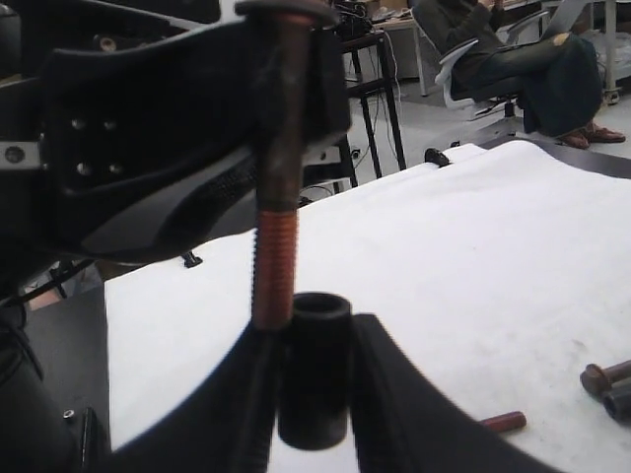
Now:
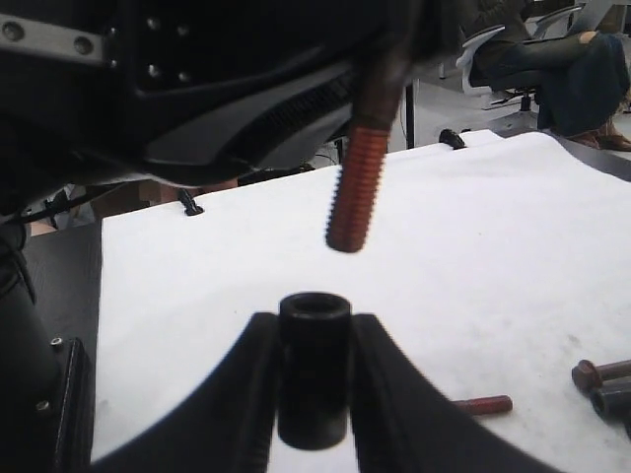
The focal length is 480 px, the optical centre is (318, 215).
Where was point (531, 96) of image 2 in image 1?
[514, 101]
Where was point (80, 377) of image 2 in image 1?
[95, 448]
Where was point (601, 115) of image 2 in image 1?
[586, 112]
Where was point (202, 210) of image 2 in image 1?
[201, 260]
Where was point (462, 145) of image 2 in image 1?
[447, 162]
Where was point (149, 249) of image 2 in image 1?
[152, 307]
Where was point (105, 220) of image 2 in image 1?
[106, 283]
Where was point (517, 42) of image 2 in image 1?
[492, 53]
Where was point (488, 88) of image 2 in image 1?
[470, 99]
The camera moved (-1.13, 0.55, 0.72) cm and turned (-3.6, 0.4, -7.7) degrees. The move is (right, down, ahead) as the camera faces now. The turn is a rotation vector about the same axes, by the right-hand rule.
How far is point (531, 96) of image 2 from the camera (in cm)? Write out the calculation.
Match in image 1: (514, 101)
Lens distortion: small
With the camera's turn undone = (514, 101) rotated by (3.6, -0.4, 7.7) degrees = (529, 97)
Shift in x = 529 - 531 = -2 px, too small to triangulate
Depth by eye ~ 275.7 cm
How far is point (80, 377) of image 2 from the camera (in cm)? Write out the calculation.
Match in image 1: (95, 448)
Lens distortion: small
With the camera's turn undone = (95, 448) rotated by (3.6, -0.4, 7.7) degrees = (70, 382)
Shift in x = 70 - 80 = -10 px
Pixels from centre = 70 - 318 = -248 px
Depth = (focal length * move right - pixels from centre * move ahead) / shift = (480 * (-1.13) - (-248) * 0.72) / (-10) = (-542.4 - (-178.56)) / (-10) = -363.84 / (-10) = 36.4 cm
